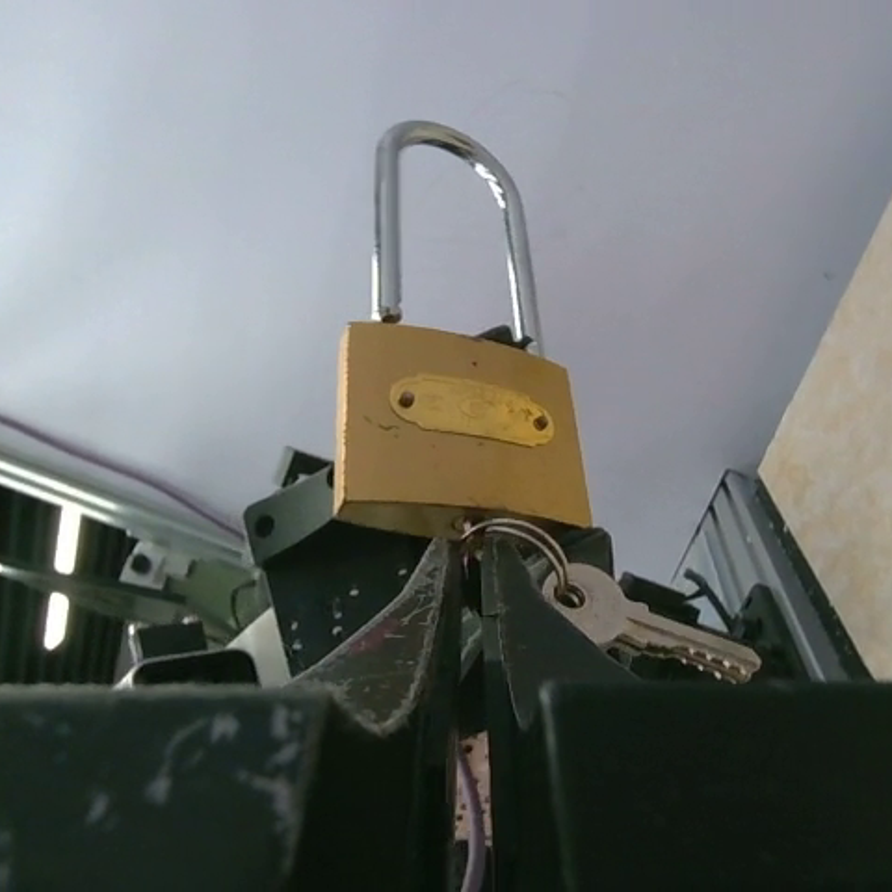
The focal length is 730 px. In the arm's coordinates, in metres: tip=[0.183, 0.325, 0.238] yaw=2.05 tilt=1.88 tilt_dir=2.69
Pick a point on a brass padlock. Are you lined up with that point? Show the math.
Brass padlock: at (456, 422)
Spot straight below the gripper: (481, 550)
Offset right in the picture ≈ 0.023 m, ignoring height (the point only appears left of the landing spot because of the viewpoint)
Offset up in the picture ≈ 0.004 m
Picture right, in the arm's axes = (cos(yaw), sin(yaw)) = (cos(2.05), sin(2.05)) = (-0.461, 0.887)
Picture up, in the arm's axes = (-sin(yaw), cos(yaw)) = (-0.887, -0.461)
Move = offset right × picture right + offset up × picture up = 0.023 × (-0.461, 0.887) + 0.004 × (-0.887, -0.461) = (-0.014, 0.019) m
New position = tip + move = (0.183, 0.325) + (-0.014, 0.019) = (0.169, 0.344) m
Distance to move = √((-0.014)² + 0.019²) = 0.024 m
Lined up (within 0.02 m)? 0.024 ≥ 0.02, so no
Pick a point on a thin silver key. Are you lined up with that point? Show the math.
Thin silver key: at (614, 621)
Spot straight below the gripper: (481, 550)
Offset right in the picture ≈ -0.004 m
Offset up in the picture ≈ 0.028 m, ignoring height (the point only appears below the landing spot because of the viewpoint)
Picture right, in the arm's axes = (cos(yaw), sin(yaw)) = (cos(2.05), sin(2.05)) = (-0.461, 0.887)
Picture up, in the arm's axes = (-sin(yaw), cos(yaw)) = (-0.887, -0.461)
Move = offset right × picture right + offset up × picture up = -0.004 × (-0.461, 0.887) + 0.028 × (-0.887, -0.461) = (-0.023, -0.016) m
New position = tip + move = (0.183, 0.325) + (-0.023, -0.016) = (0.160, 0.309) m
Distance to move = √((-0.023)² + (-0.016)²) = 0.028 m
Lined up (within 0.02 m)? 0.028 ≥ 0.02, so no
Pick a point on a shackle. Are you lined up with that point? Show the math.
Shackle: at (407, 134)
Spot straight below the gripper: (481, 550)
Offset right in the picture ≈ 0.097 m, ignoring height (the point only appears left of the landing spot because of the viewpoint)
Offset up in the picture ≈ 0.043 m
Picture right, in the arm's axes = (cos(yaw), sin(yaw)) = (cos(2.05), sin(2.05)) = (-0.461, 0.887)
Picture up, in the arm's axes = (-sin(yaw), cos(yaw)) = (-0.887, -0.461)
Move = offset right × picture right + offset up × picture up = 0.097 × (-0.461, 0.887) + 0.043 × (-0.887, -0.461) = (-0.083, 0.066) m
New position = tip + move = (0.183, 0.325) + (-0.083, 0.066) = (0.100, 0.391) m
Distance to move = √((-0.083)² + 0.066²) = 0.106 m
Lined up (within 0.02 m)? 0.106 ≥ 0.02, so no
